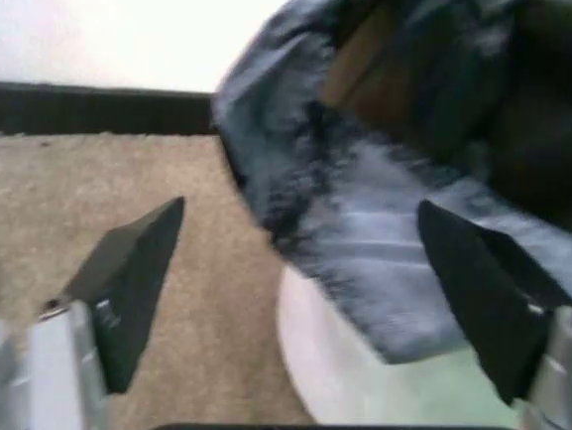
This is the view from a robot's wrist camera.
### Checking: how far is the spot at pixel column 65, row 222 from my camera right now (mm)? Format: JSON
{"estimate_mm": 327}

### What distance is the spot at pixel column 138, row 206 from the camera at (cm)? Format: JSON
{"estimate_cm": 36.8}

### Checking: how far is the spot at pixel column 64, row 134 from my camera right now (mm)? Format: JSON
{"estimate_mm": 392}

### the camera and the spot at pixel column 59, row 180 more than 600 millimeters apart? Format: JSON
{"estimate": false}

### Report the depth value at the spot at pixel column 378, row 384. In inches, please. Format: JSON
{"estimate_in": 8.4}

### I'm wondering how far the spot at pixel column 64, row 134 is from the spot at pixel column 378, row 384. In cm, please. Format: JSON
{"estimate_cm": 41.5}

